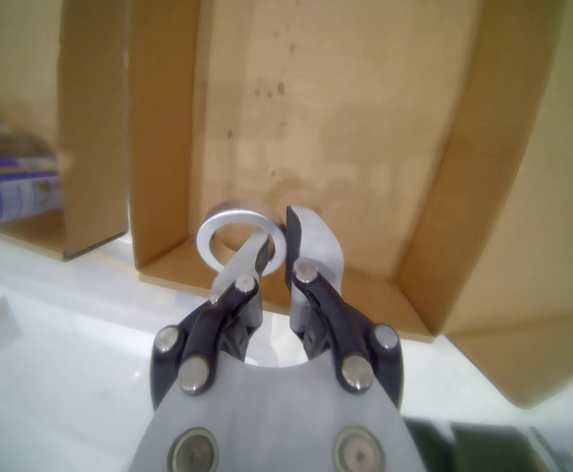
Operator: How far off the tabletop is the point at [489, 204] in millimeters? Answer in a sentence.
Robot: It's 57 millimetres up.
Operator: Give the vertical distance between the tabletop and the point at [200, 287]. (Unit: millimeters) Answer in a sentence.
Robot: Its height is 64 millimetres.
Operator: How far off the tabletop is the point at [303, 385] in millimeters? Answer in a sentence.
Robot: It's 143 millimetres up.
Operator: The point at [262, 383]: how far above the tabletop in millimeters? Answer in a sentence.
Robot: Its height is 144 millimetres.
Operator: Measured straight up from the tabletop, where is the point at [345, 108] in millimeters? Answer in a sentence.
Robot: It's 0 millimetres up.
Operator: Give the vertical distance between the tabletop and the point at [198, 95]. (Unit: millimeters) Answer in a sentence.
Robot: Its height is 0 millimetres.
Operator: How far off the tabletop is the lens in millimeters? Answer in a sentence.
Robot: It's 184 millimetres up.
